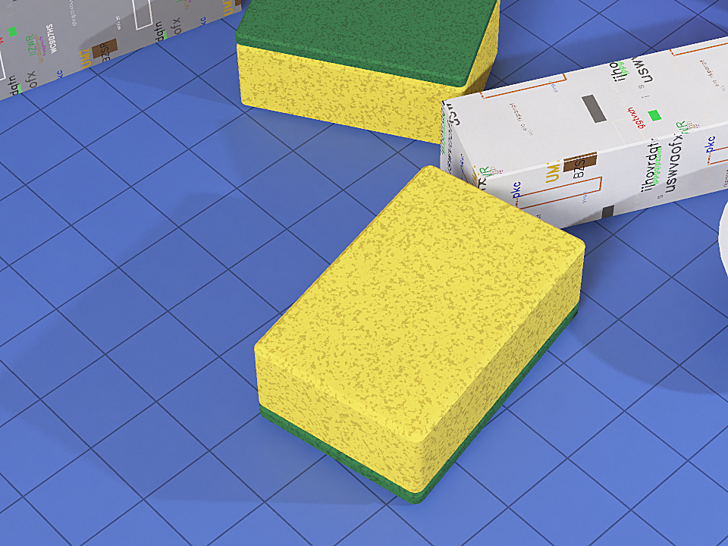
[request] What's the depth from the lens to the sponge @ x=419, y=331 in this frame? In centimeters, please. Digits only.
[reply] 66.2
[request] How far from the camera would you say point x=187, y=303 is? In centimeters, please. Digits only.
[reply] 72.2
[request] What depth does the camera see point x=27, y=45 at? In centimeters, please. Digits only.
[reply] 77.9
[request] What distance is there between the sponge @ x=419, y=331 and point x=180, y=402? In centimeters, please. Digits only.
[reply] 9.4
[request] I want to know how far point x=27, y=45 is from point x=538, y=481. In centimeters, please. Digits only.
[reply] 27.7
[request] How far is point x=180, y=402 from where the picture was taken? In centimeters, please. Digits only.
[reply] 69.3
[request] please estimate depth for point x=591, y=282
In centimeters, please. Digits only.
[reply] 72.6
